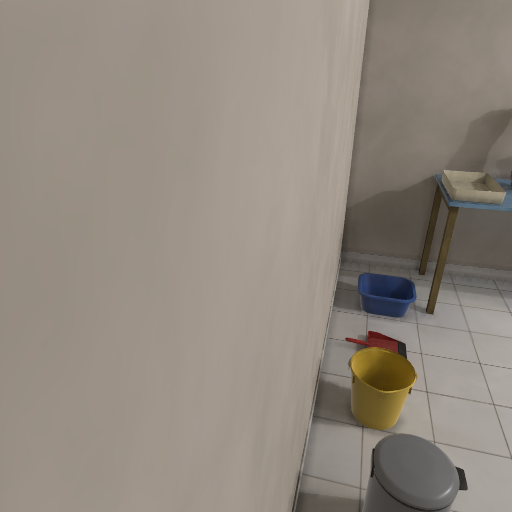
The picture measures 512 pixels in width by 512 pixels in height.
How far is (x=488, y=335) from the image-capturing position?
2430 millimetres

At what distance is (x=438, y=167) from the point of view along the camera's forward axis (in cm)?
281.9

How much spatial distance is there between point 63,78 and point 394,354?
1.952 m

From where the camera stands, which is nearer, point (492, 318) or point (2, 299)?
point (2, 299)

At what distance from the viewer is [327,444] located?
1.731 m

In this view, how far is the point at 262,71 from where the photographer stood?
34.3cm

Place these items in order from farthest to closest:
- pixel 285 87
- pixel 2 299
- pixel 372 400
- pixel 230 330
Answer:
1. pixel 372 400
2. pixel 285 87
3. pixel 230 330
4. pixel 2 299

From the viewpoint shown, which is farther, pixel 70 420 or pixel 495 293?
pixel 495 293

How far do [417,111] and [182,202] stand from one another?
287.9 cm

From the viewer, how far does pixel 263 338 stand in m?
0.496

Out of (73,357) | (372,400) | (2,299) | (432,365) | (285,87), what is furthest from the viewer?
(432,365)

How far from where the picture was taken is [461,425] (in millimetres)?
1829

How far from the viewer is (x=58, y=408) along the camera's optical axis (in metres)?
0.142

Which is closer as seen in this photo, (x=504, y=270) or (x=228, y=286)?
(x=228, y=286)

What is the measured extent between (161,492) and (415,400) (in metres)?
1.984

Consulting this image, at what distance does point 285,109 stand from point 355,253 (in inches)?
113.67

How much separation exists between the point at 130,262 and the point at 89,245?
0.030 meters

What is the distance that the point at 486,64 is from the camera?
8.207 ft

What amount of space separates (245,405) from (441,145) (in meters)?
2.788

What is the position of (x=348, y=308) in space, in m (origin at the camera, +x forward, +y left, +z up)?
(2.675, -0.607, -0.344)

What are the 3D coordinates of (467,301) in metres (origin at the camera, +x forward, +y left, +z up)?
(2.770, -1.436, -0.309)

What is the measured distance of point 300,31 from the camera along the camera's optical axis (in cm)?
48.3

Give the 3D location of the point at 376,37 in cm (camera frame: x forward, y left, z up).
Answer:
(259.1, -76.5, 138.8)
